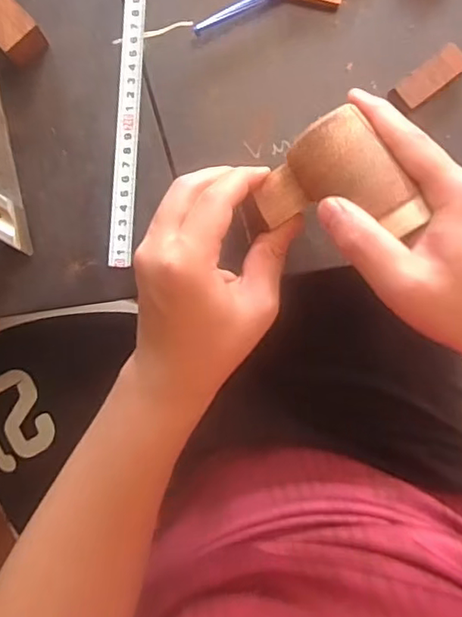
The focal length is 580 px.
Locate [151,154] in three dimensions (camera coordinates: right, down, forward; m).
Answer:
(-0.055, -0.109, 0.388)

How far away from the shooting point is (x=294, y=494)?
465 mm

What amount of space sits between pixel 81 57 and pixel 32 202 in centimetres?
10.8

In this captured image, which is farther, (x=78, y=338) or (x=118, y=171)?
(x=78, y=338)

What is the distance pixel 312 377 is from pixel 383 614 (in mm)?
183

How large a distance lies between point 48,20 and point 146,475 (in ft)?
1.004

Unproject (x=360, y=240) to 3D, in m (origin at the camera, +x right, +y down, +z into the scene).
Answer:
(0.063, -0.037, 0.293)

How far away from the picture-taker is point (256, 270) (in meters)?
0.339

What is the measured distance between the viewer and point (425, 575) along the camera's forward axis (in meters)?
0.413

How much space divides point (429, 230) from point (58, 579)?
284 millimetres

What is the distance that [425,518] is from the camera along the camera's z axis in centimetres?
47.2

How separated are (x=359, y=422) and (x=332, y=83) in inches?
10.99

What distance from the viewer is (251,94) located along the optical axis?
1.276 ft

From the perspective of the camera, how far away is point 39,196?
0.385m

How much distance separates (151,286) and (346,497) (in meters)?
0.242

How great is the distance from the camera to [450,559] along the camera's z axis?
0.434 m

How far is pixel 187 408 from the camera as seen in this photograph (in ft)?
1.131

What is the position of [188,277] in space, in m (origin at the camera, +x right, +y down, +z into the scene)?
(-0.023, -0.020, 0.306)

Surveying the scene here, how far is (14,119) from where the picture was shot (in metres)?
0.379
